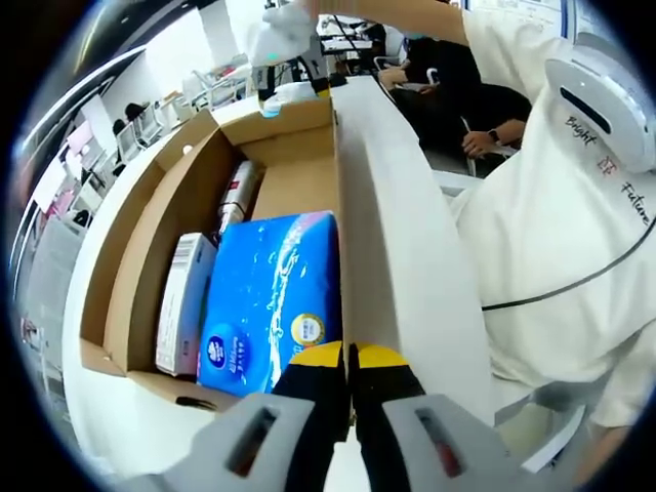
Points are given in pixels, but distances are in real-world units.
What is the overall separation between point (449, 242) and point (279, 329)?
17.4 cm

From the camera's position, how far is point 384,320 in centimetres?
16.9

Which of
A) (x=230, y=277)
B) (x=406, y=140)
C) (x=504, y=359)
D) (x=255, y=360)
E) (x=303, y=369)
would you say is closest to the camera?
(x=303, y=369)

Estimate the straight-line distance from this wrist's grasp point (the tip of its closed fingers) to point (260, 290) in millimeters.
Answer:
55

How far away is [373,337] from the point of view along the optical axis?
16.3cm

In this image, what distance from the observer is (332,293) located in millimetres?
132

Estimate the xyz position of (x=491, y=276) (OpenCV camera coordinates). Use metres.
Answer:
(0.152, 0.025, 0.181)

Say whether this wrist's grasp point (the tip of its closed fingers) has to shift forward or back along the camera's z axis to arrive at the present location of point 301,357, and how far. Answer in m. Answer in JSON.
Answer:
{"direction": "back", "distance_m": 0.036}

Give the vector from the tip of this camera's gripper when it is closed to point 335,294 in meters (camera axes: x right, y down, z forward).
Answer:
(-0.001, -0.023, 0.009)

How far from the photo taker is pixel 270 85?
238mm

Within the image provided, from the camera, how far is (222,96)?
1311 mm

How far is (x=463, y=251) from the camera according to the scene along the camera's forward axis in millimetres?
191

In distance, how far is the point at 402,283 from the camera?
0.183 metres

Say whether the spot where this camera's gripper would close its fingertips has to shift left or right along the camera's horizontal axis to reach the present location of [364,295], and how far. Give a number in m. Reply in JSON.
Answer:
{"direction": "right", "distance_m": 0.022}

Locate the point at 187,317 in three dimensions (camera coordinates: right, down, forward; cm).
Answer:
(-11.4, 4.9, 12.4)

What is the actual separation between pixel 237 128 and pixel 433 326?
12.12 inches

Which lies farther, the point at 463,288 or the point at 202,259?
the point at 463,288

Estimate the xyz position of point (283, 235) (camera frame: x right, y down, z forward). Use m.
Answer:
(-0.041, -0.011, 0.148)

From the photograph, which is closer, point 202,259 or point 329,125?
point 202,259

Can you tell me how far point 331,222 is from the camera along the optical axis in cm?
15.5

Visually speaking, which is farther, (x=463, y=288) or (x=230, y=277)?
(x=463, y=288)

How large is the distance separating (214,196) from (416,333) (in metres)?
0.251

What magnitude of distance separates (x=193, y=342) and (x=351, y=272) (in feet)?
0.485

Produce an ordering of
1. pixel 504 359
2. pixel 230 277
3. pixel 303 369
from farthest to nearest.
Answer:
1. pixel 504 359
2. pixel 230 277
3. pixel 303 369

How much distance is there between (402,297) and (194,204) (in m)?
0.219

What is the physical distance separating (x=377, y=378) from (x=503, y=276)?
177 millimetres

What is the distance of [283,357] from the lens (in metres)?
0.107
